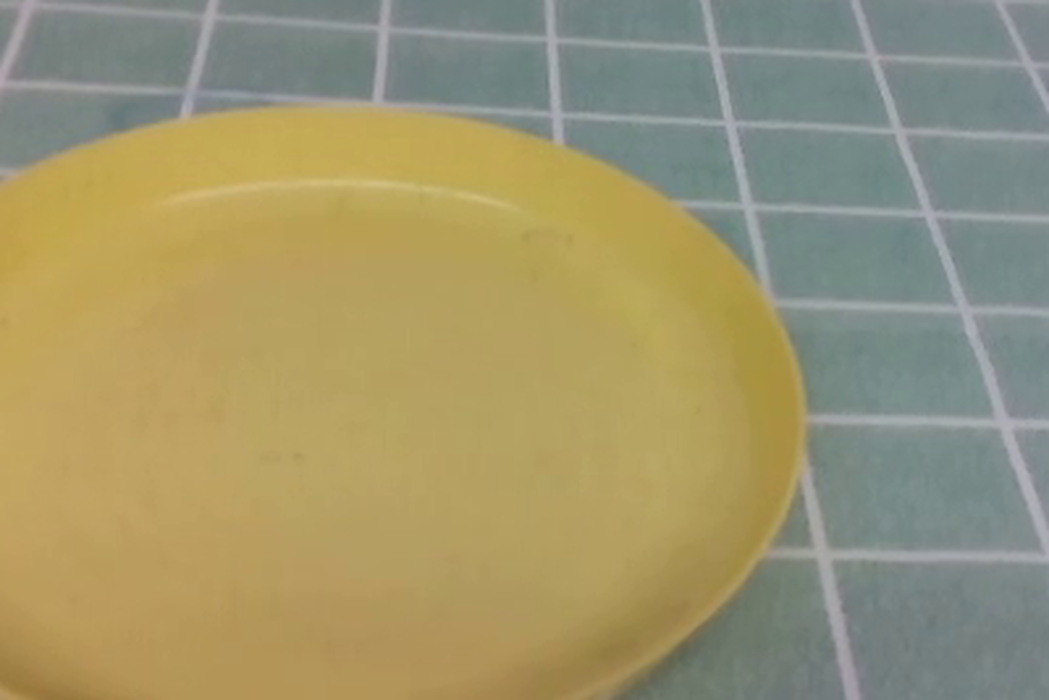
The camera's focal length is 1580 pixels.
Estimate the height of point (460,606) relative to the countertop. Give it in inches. about 0.0 inches
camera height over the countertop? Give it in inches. about 9.3 inches
